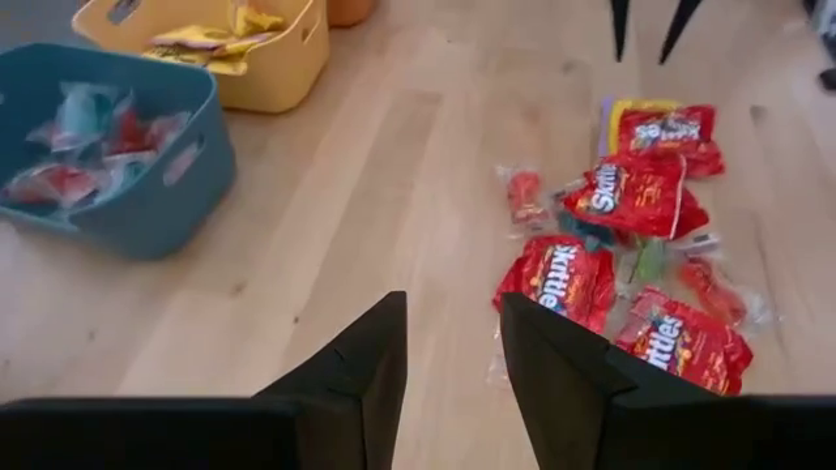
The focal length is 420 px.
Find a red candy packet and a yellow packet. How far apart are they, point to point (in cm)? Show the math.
Red candy packet: pixel (562, 274), depth ≈ 26.9 cm
Yellow packet: pixel (625, 105), depth ≈ 38.6 cm
Difference across the image ≈ 17.5 cm
Depth difference = 38.6 − 26.9 = 11.7 cm
Distance = √(difference across the image² + depth difference²) = √(17.5² + 11.7²) = 21.1 cm
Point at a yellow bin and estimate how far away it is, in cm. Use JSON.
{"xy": [285, 60], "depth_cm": 36.6}
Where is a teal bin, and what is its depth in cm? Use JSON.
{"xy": [140, 223], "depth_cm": 27.5}
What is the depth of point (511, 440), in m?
0.239
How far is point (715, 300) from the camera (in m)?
0.273
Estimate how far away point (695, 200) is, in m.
0.331
